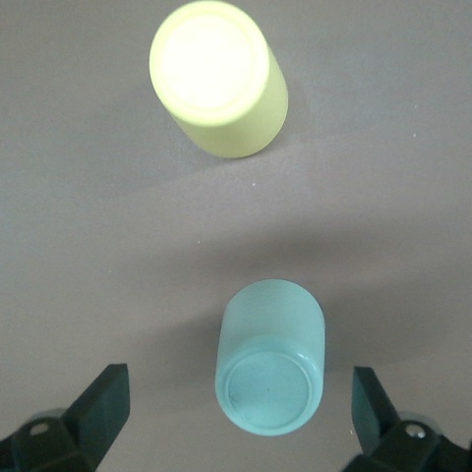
If the hand keeps moving straight where it points, how far until the fingertips are level with the mint cup seen at <269, 369>? -> Around 2.5 cm to go.
Sighting down the gripper, is the mint cup seen at <269, 369> within 3 cm of that line? -> yes
